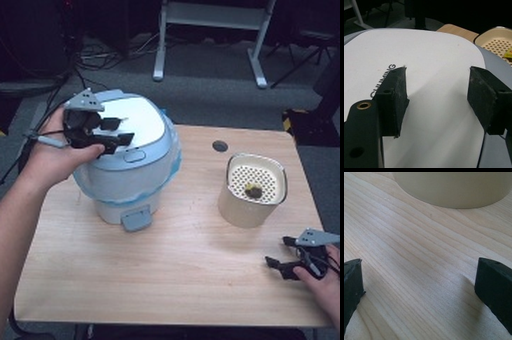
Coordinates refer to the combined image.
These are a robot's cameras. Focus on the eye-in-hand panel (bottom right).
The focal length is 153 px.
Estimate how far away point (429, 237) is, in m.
0.12
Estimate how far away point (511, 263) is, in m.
0.11
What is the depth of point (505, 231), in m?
0.13
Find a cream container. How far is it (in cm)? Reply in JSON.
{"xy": [453, 189], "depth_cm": 12.4}
